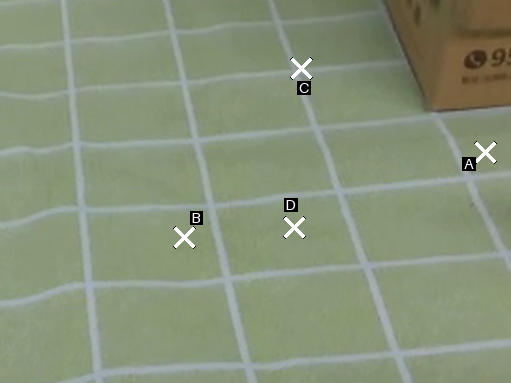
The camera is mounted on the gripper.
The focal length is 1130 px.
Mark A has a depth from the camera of 18 inches.
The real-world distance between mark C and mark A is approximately 4 inches.
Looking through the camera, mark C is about 20 inches away.
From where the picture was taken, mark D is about 17 inches away.
